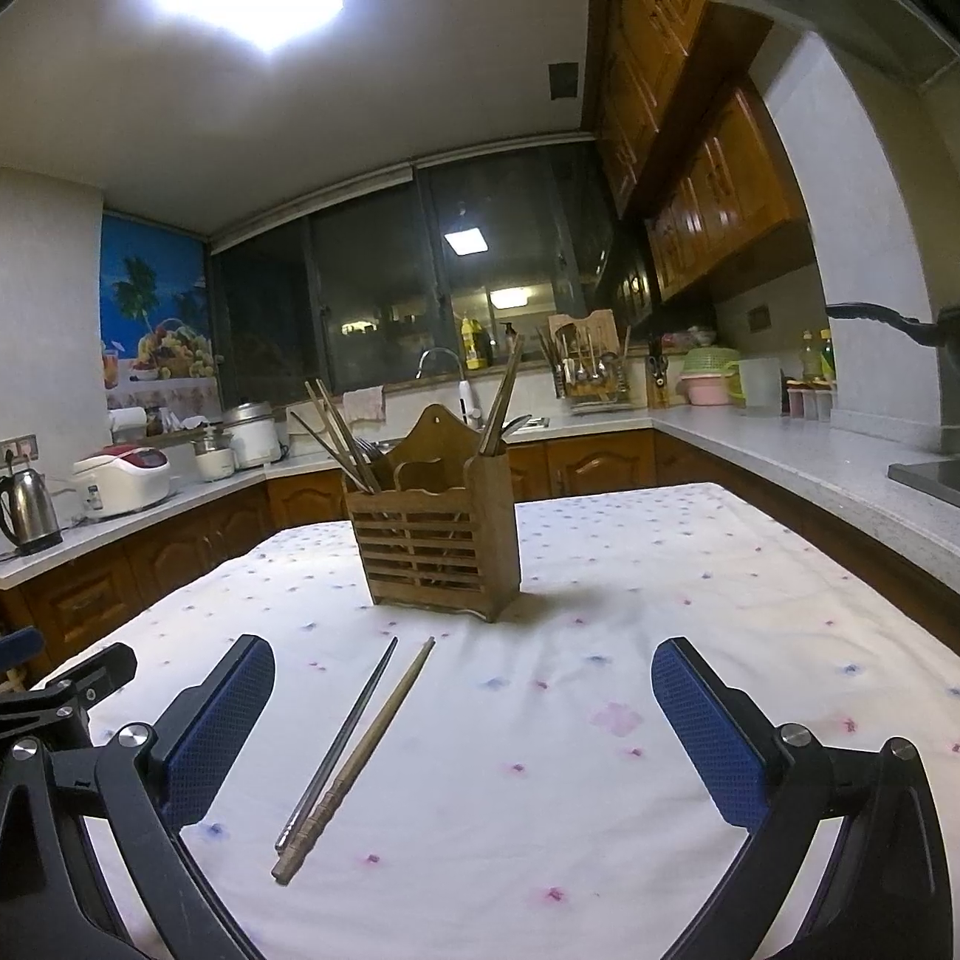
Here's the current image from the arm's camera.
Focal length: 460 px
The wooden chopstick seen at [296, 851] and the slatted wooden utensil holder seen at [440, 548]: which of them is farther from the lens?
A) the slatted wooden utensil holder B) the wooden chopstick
A)

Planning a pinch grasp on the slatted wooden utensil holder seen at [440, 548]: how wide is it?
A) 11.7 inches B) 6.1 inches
B)

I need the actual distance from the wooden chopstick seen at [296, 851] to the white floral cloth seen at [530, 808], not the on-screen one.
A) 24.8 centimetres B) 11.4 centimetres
B)

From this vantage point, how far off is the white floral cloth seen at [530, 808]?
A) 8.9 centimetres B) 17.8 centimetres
B)

